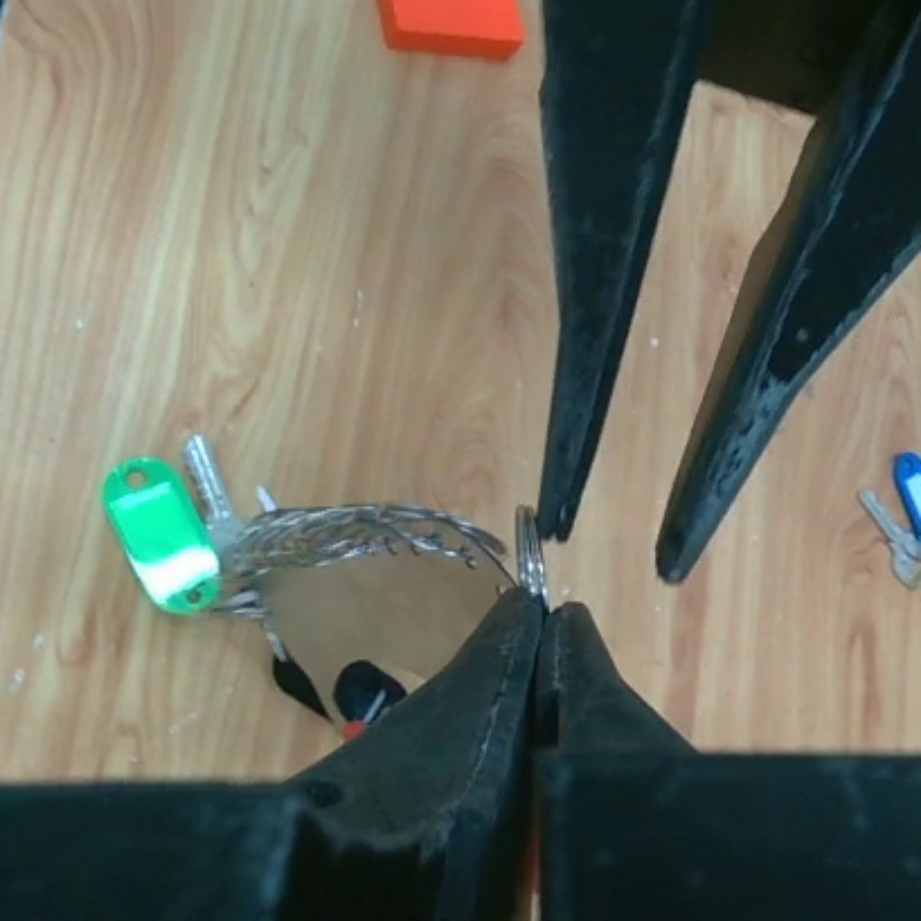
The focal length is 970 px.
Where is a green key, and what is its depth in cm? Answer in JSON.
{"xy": [156, 532], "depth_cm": 27.1}
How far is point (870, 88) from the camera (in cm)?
10.0
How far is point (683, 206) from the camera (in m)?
0.40
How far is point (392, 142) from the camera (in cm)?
33.9
